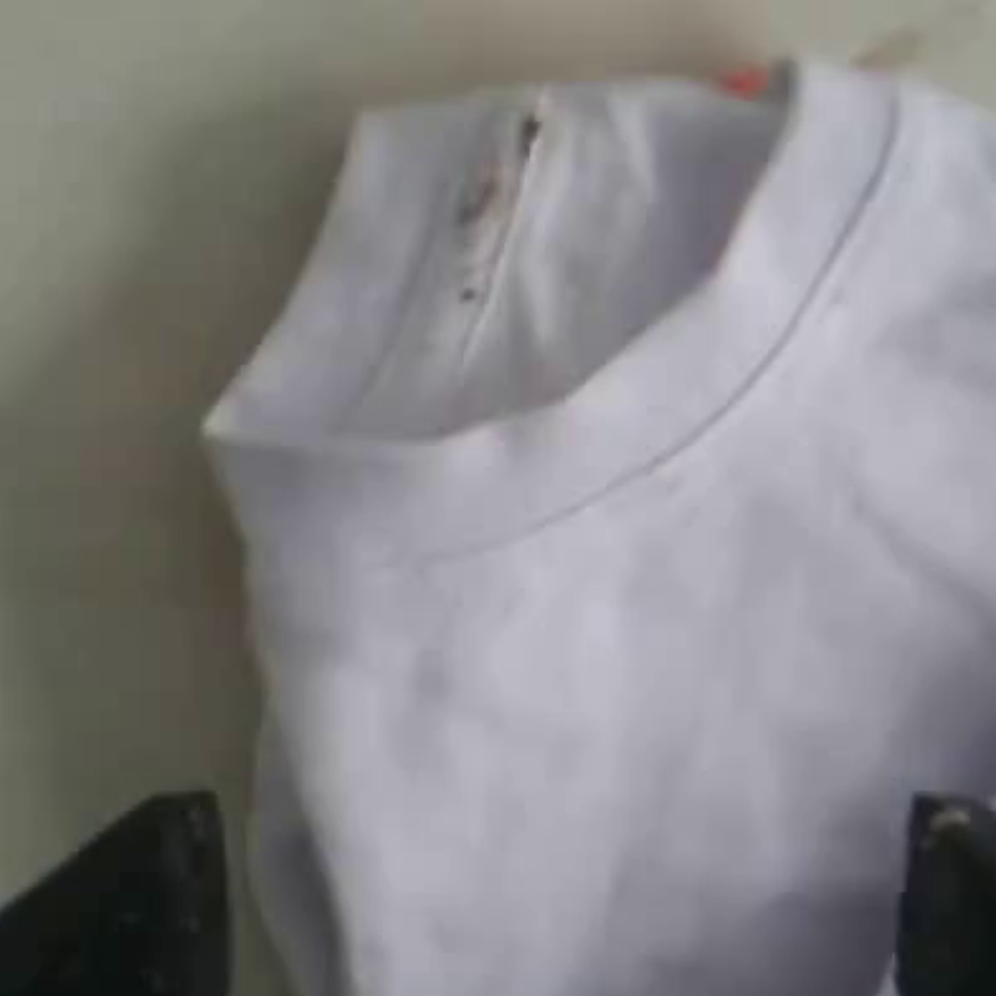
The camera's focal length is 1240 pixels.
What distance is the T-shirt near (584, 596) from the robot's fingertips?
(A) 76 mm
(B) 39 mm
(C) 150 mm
A
